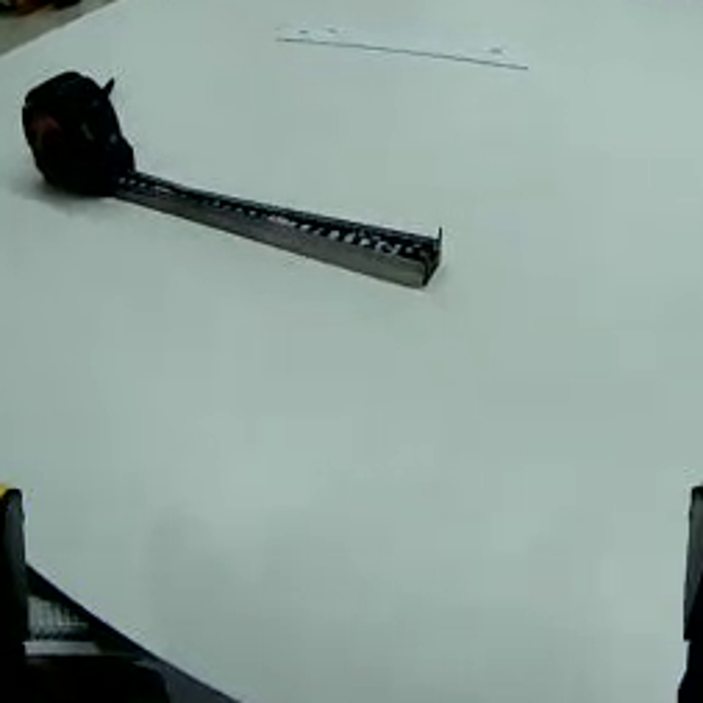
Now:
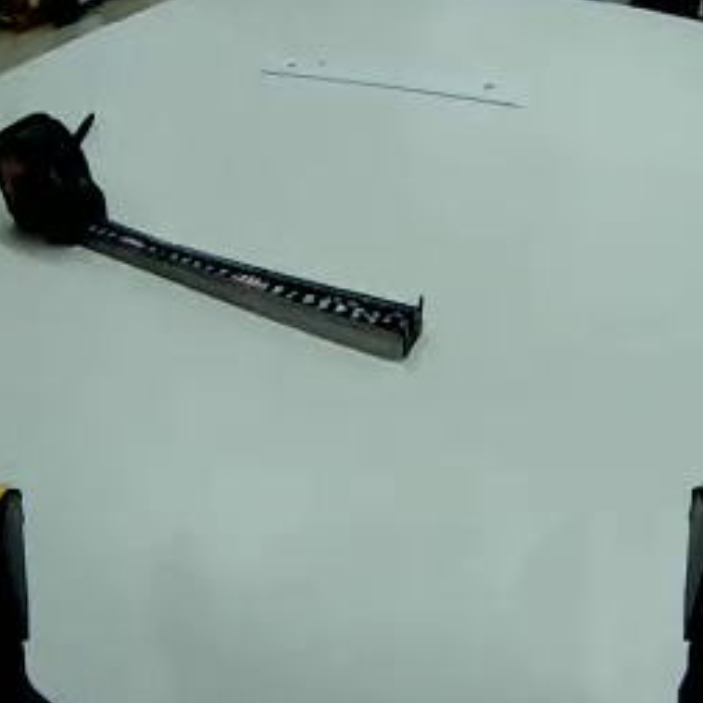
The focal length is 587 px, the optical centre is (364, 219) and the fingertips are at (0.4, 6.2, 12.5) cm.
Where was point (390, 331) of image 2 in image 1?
[412, 260]
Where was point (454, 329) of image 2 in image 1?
[470, 262]
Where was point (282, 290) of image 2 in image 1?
[308, 228]
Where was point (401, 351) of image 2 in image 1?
[421, 280]
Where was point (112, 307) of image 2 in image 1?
[141, 250]
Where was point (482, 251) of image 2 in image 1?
[494, 195]
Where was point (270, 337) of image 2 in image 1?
[297, 272]
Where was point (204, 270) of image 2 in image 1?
[233, 213]
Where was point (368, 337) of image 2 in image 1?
[390, 267]
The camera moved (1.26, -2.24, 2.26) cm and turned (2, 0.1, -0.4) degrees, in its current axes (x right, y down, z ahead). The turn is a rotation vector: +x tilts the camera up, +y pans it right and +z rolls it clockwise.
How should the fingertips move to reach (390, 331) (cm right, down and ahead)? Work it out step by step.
In image 1: (412, 260)
Lens distortion: small
Without the rotation = (412, 260) rotated by (-2, -0.1, 0.4) degrees = (411, 281)
Disparity in y = 281 - 331 = -50 px
Pixels from centre = 281 - 219 = 62 px
Depth = (focal length * move down - pixels from centre * move ahead) / disparity = (587 * (-2.24) - 62 * 2.26) / (-50) = (-1314.88 - 140.12) / (-50) = -1455 / (-50) = 29.1 cm
Right of the camera = (x - centre x) * depth / focal length = (390 - 364) * 29.1 / 587 = 1.3 cm
Down from the camera = (y - centre y) * depth / focal length = (331 - 219) * 29.1 / 587 = 5.6 cm
From the fingertips = (right, down, depth) - fingertips = (1.3, 5.6, 29.1) - (0.4, 6.2, 12.5) = (0.9, -0.6, 16.6) cm
If I closed now, would that point be between the fingertips? no
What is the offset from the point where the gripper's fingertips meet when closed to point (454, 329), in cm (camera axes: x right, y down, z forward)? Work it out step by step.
In image 1: (470, 262)
Lens distortion: small
Without the rotation = (470, 262) rotated by (-2, -0.1, 0.4) degrees = (469, 283)
Disparity in y = 283 - 329 = -46 px
Pixels from centre = 283 - 219 = 64 px
Depth = (focal length * move down - pixels from centre * move ahead) / disparity = (587 * (-2.24) - 64 * 2.26) / (-46) = (-1314.88 - 144.64) / (-46) = -1459.52 / (-46) = 31.7 cm
Right of the camera: about 5.0 cm
Down from the camera: about 6.0 cm
From the fingertips = (right, down, depth) - fingertips = (5.0, 6.0, 31.7) - (0.4, 6.2, 12.5) = (4.6, -0.2, 19.2) cm
If I closed now, would that point be between the fingertips? no
